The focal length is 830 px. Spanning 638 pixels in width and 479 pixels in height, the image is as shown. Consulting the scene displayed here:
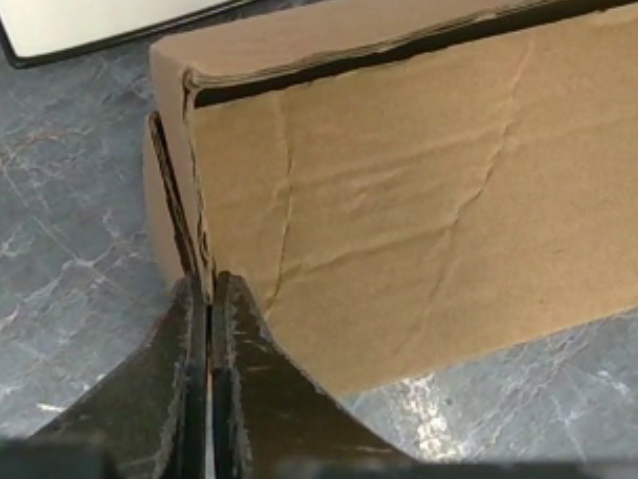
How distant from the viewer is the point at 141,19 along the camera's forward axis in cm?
30.4

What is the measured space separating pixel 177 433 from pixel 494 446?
0.28m

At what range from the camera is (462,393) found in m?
0.34

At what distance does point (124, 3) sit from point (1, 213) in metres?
0.10

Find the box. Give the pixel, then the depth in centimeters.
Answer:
[546,173], 16.0 centimeters

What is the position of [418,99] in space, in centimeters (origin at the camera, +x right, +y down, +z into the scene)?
(1.8, -2.6, 15.6)

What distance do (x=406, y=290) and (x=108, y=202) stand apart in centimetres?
19.9

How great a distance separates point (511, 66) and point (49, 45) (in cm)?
19.3

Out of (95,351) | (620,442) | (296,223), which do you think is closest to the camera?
(296,223)

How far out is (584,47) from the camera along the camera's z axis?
16.2 cm

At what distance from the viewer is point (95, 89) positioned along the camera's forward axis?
330 mm

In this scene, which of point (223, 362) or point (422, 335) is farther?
point (422, 335)

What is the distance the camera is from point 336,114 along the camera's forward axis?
0.502 ft

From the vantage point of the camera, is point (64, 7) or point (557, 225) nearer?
point (557, 225)

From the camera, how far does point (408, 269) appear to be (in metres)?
0.16

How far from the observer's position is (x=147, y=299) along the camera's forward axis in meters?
0.32

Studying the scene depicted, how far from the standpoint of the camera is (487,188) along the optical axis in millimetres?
158

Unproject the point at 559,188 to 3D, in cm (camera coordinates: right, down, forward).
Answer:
(4.5, -1.0, 16.1)
